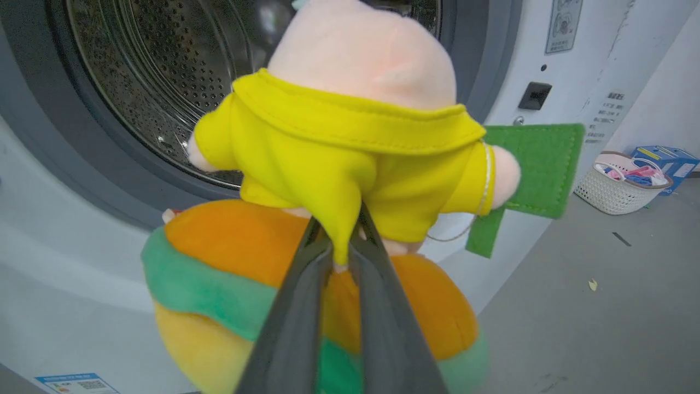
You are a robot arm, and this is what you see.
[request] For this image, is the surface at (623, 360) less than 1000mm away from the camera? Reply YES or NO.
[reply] YES
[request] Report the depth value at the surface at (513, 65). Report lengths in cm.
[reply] Approx. 20cm
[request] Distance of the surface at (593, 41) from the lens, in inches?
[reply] Approx. 8in
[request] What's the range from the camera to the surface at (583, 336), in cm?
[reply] Approx. 57cm
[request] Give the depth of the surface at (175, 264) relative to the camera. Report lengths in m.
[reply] Approx. 0.09m
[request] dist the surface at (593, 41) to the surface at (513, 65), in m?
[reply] Approx. 0.06m
